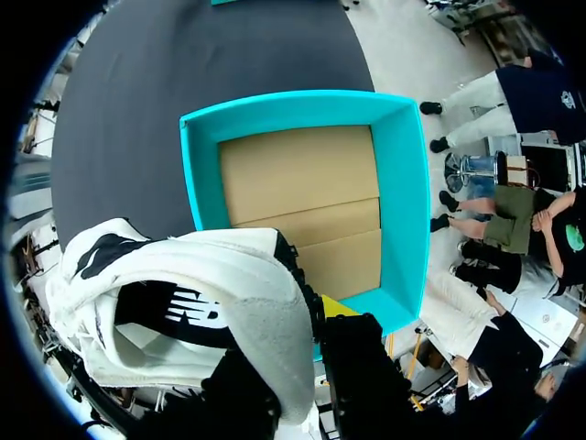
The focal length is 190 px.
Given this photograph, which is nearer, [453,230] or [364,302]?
[364,302]

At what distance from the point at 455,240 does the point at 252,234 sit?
6.938 feet

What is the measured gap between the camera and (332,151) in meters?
0.324

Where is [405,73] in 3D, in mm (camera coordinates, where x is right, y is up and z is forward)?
(808, 1256, 1066)

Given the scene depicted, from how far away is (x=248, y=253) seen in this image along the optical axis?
0.085m

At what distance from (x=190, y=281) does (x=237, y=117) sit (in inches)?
7.84

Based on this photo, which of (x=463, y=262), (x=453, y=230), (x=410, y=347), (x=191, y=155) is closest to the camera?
(x=191, y=155)

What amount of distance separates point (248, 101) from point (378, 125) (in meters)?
0.240

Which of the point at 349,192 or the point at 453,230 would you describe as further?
the point at 453,230

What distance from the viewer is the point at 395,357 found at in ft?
5.872

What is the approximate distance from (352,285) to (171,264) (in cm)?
38.1

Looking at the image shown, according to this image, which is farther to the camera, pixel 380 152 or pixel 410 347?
pixel 410 347

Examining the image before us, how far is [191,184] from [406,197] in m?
0.299

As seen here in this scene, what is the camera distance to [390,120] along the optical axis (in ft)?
0.857

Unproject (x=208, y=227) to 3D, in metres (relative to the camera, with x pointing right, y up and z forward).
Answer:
(-0.112, -0.002, 0.197)

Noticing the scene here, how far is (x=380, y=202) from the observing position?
1.186ft

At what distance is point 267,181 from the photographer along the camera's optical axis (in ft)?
1.025

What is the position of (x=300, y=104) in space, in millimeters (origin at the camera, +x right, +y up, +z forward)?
(-8, 143, 196)

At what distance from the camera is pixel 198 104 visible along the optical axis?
0.833ft

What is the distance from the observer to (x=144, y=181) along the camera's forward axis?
260 mm

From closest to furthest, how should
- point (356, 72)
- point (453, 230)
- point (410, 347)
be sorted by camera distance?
point (356, 72)
point (453, 230)
point (410, 347)

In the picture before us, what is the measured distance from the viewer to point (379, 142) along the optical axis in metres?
0.312

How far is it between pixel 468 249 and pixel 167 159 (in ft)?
7.410
